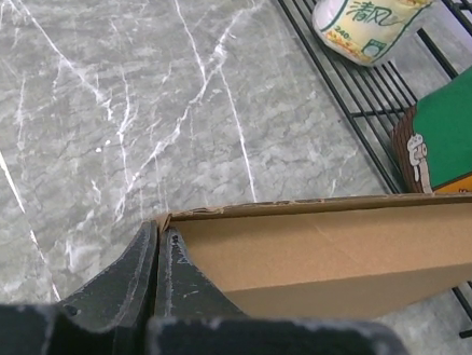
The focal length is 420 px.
Prompt: To centre the box at (338, 258) in a zoomed-in view, which direction should the image itself be dragged, left or right?
Response: left

Prompt: Which way does the box at (338, 258) travel if it's shoved inward, toward the photo's middle, left or right?
Response: left

